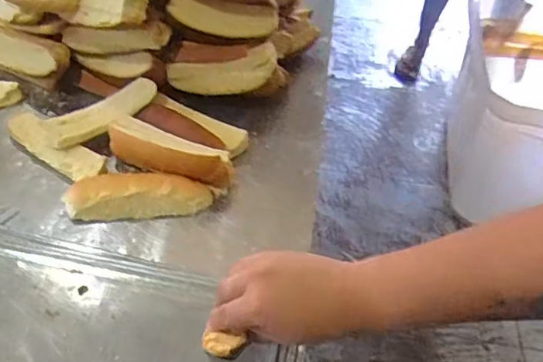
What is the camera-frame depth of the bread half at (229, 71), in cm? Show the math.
Edge pixels: (168, 83), (277, 59)
Physical size across the line of sight ≈ 14.7 cm
Size in the image = sqrt((277 - 168)^2 + (83 - 59)^2) = 112 px
Focal length ≈ 560 px
Depth = focal length * physical size / size in the image = 560 * 14.7 / 112 = 73.5 cm
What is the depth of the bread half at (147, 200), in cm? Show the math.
Edge pixels: (62, 197), (214, 197)
Physical size across the line of sight ≈ 16.9 cm
Size in the image = 214 - 62 = 152 px
Depth = focal length * physical size / size in the image = 560 * 16.9 / 152 = 62.3 cm
